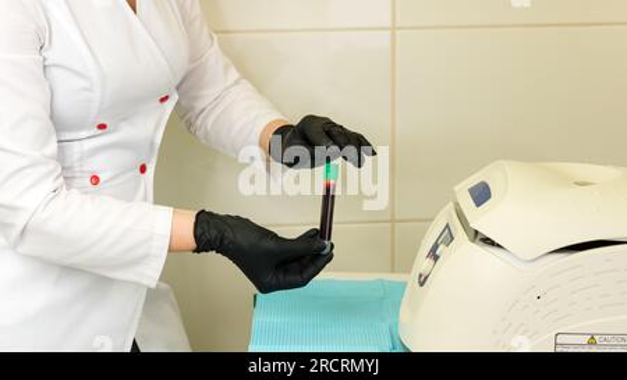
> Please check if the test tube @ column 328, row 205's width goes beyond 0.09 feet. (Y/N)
N
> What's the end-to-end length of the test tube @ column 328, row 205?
0.4 feet
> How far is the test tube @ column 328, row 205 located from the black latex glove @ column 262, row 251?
0.3 feet
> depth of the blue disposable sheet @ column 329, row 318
4.9 feet
